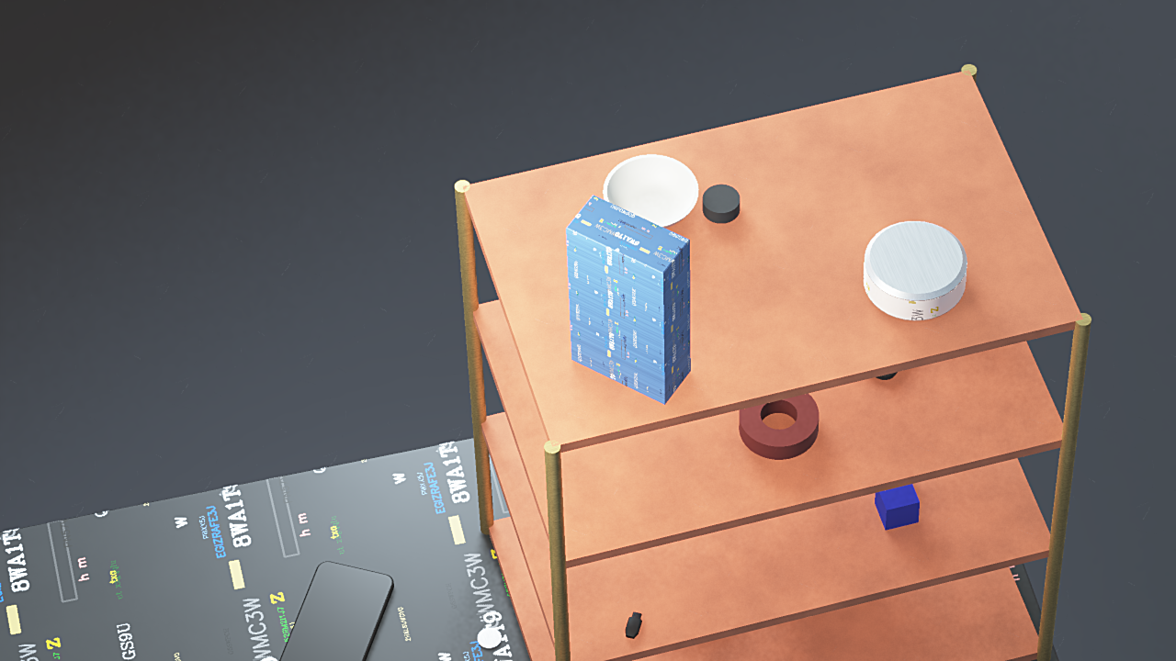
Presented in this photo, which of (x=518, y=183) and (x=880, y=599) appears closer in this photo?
(x=518, y=183)

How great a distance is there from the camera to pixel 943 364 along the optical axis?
3560mm

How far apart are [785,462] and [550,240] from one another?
0.922 ft

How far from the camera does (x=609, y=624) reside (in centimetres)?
359.7

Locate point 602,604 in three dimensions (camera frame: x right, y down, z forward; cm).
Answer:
(1.3, 24.3, 361.1)

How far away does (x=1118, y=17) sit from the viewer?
5.36m

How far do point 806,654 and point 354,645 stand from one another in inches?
16.53

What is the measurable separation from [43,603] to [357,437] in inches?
45.59

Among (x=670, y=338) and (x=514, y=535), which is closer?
(x=670, y=338)

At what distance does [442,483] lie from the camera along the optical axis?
3.92 metres

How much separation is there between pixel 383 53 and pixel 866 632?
5.827 ft

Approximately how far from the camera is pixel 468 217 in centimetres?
350.5

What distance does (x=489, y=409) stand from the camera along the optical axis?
16.364ft

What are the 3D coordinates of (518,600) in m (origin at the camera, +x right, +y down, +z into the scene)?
(-0.065, 0.253, 3.815)

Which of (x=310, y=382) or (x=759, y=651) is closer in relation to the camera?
(x=759, y=651)

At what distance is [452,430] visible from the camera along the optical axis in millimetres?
4970

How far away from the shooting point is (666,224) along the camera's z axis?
3.42 meters
